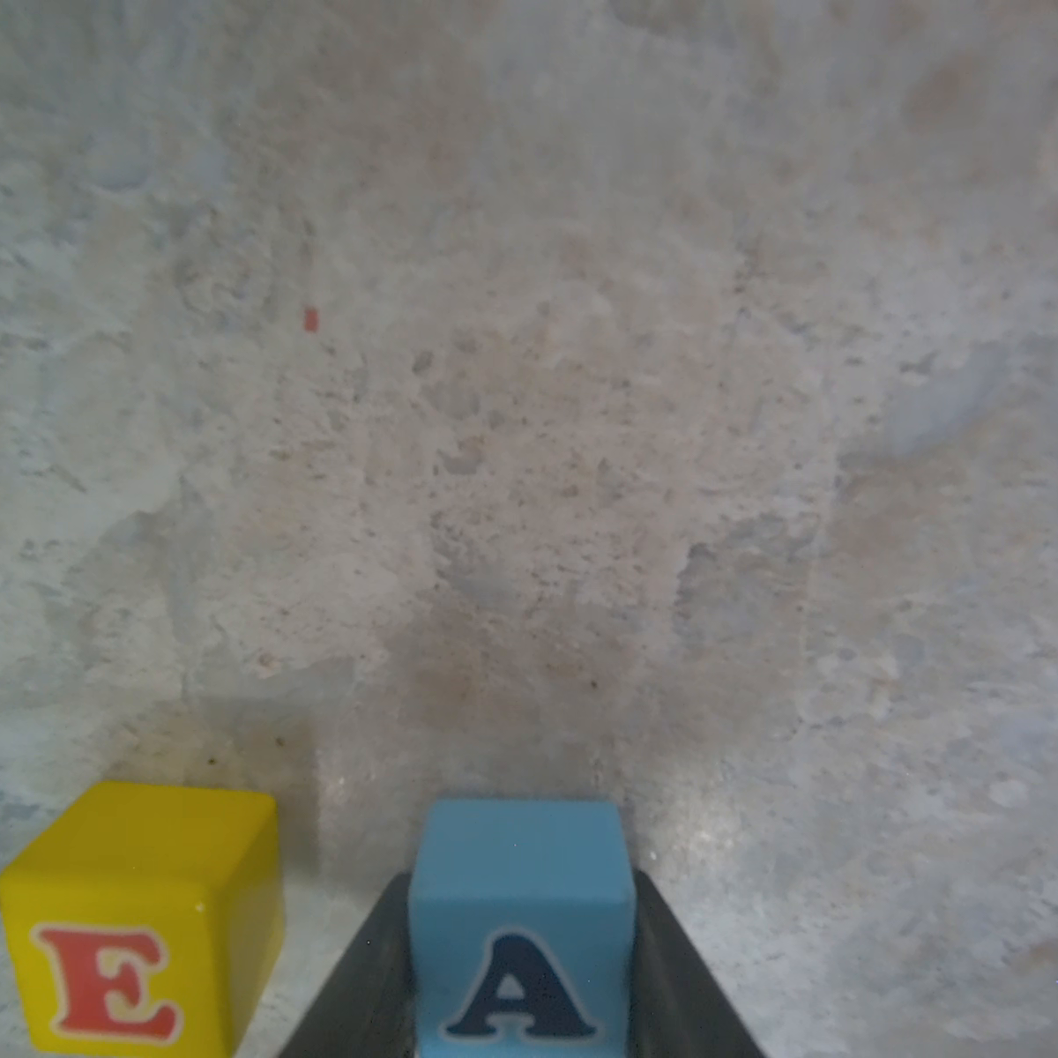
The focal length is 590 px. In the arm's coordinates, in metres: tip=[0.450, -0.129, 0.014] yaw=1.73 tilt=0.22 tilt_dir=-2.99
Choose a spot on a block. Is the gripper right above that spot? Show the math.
Block: at (514, 924)
Spot straight below the gripper: (525, 890)
Gap right in the picture: about -0.002 m
Gap up in the picture: about 0.012 m (measured in the arm's xy plane; from this camera angle, the point appears below the landing spot)
Picture right, in the arm's axes = (cos(yaw), sin(yaw)) = (cos(1.73), sin(1.73)) = (-0.159, 0.987)
Picture up, in the arm's axes = (-sin(yaw), cos(yaw)) = (-0.987, -0.159)
Move = gap right * picture right + gap up * picture up = -0.002 * (-0.159, 0.987) + 0.012 * (-0.987, -0.159) = (-0.012, -0.004) m
Goal = tip + move = (0.450, -0.129) + (-0.012, -0.004) = (0.438, -0.133) m
Distance to move = sqrt((-0.012)^2 + (-0.004)^2) = 0.013 m
Lined up (within 0.02 m)? 0.013 < 0.02, so yes
